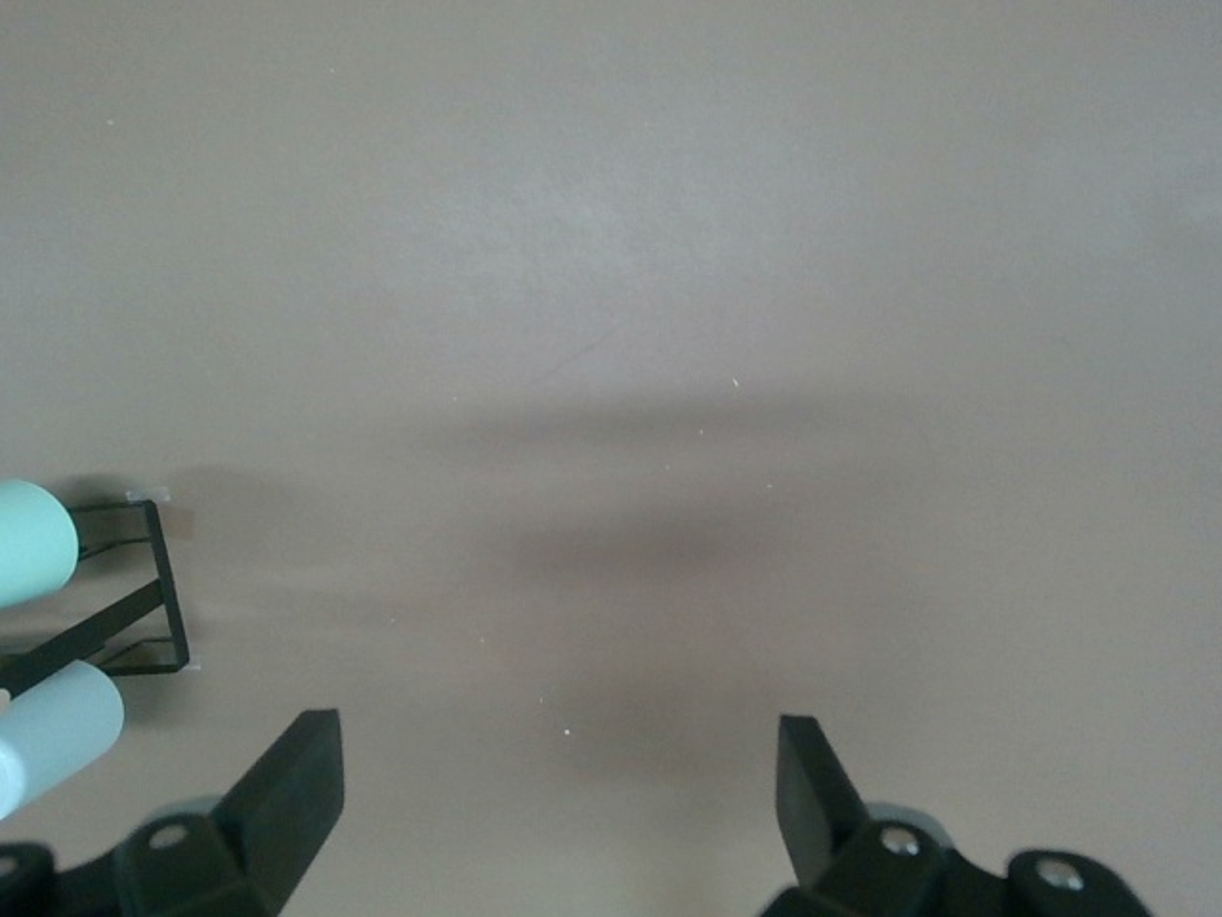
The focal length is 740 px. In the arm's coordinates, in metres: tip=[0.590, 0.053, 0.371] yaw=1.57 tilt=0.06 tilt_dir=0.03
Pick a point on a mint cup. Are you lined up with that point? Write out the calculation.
Mint cup: pixel (31, 539)
Where the gripper would land: (594, 453)
Gap right in the picture ≈ -0.328 m
Gap up in the picture ≈ -0.028 m
Picture right, in the arm's axes = (cos(yaw), sin(yaw)) = (cos(1.57), sin(1.57)) = (0.001, 1.000)
Picture up, in the arm's axes = (-sin(yaw), cos(yaw)) = (-1.000, 0.001)
Move = gap right × picture right + gap up × picture up = -0.328 × (0.001, 1.000) + (-0.028) × (-1.000, 0.001) = (0.028, -0.328) m
New position = tip + move = (0.590, 0.053) + (0.028, -0.328) = (0.618, -0.275) m
Length of the move = √(0.028² + (-0.328)²) = 0.329 m
Lined up (within 0.02 m)? 0.329 ≥ 0.02, so no
